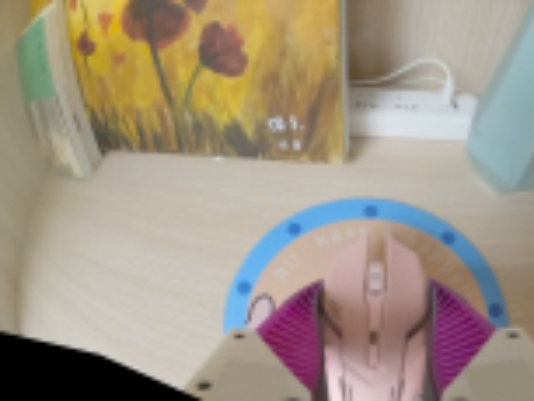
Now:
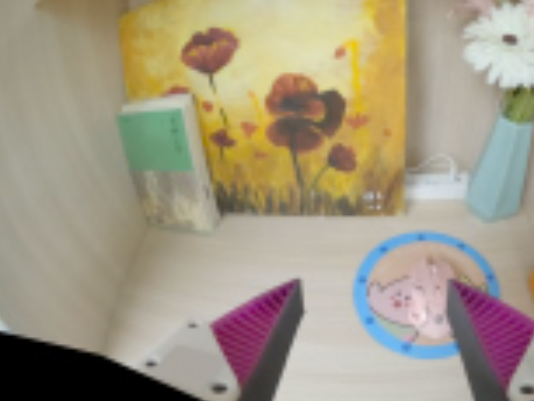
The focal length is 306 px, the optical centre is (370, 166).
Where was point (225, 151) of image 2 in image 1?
[88, 61]
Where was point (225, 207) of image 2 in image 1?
[102, 142]
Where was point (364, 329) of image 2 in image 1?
hidden
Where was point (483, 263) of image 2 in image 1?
[487, 278]
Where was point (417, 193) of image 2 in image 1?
[375, 124]
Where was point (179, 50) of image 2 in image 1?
out of view
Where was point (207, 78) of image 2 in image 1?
out of view
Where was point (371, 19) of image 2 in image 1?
out of view
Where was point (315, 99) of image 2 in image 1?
out of view
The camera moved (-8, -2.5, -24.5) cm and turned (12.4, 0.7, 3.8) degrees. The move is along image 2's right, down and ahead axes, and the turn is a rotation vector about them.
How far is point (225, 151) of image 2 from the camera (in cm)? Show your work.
In image 1: (88, 61)
Lens distortion: too large to triangulate
Estimated depth ≈ 46.2 cm
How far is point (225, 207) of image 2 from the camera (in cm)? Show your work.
In image 1: (102, 142)
Lens distortion: too large to triangulate
Estimated depth ≈ 51.3 cm
